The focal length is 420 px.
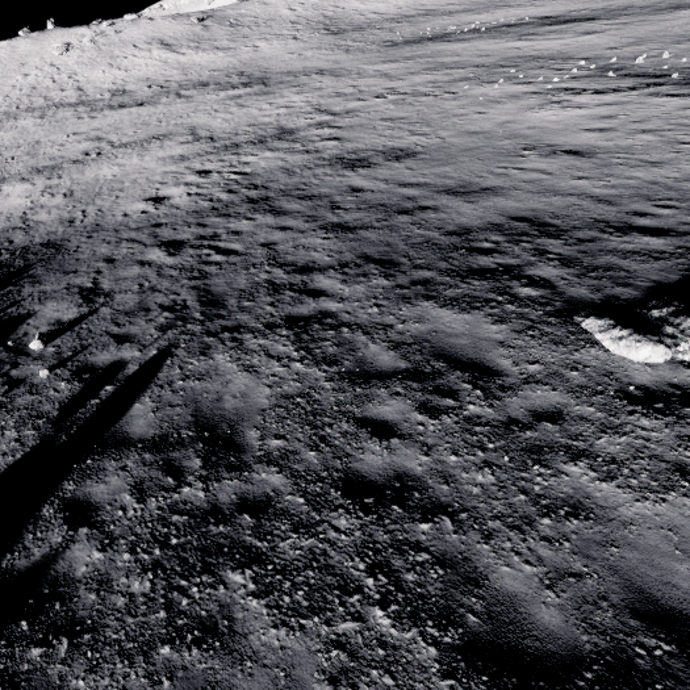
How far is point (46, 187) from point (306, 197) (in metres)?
16.0

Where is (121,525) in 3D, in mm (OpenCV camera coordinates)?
(-2786, 2230, 5180)

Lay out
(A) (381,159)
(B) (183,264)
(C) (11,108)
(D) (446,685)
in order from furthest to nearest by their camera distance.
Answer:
(C) (11,108) → (A) (381,159) → (B) (183,264) → (D) (446,685)

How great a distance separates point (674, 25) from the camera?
91.4 feet

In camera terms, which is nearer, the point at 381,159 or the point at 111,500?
the point at 111,500

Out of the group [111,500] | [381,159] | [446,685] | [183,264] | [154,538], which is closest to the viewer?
[446,685]

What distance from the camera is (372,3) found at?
186 ft

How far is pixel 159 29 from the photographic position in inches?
1987

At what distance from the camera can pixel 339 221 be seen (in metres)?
12.4

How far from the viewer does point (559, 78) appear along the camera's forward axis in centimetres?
2192

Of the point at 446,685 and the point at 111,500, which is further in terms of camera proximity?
the point at 111,500

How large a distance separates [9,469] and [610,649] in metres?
7.58

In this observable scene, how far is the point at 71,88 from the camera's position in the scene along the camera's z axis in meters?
39.9

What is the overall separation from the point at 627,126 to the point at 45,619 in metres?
20.4

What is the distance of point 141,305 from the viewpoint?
9675mm

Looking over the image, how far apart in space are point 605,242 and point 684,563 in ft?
24.2

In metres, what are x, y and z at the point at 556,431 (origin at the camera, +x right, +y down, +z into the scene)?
(2.80, 1.14, 5.73)

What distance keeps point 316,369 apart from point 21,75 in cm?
5960

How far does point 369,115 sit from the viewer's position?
21832 millimetres

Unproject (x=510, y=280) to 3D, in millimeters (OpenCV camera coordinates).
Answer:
(3401, -1347, 8794)

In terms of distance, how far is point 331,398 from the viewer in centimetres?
666

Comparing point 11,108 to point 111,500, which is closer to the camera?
point 111,500

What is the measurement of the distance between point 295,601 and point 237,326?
5.40 meters
